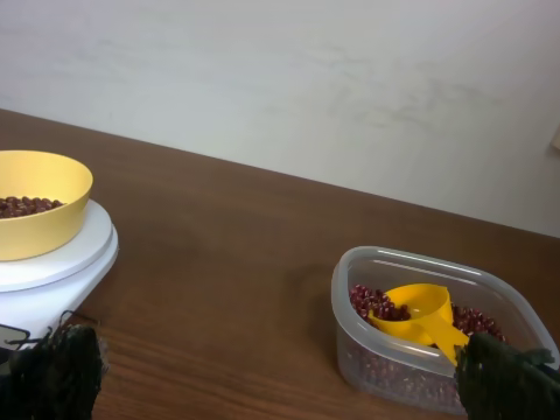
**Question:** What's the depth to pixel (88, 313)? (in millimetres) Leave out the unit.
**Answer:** 310

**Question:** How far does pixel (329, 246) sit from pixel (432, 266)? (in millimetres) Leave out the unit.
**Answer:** 150

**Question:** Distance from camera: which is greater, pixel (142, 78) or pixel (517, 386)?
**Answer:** pixel (142, 78)

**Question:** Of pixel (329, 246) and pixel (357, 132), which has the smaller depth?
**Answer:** pixel (329, 246)

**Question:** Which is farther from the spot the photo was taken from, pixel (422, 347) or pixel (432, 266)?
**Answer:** pixel (432, 266)

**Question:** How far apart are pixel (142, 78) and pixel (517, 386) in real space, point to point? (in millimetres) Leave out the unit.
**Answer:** 634

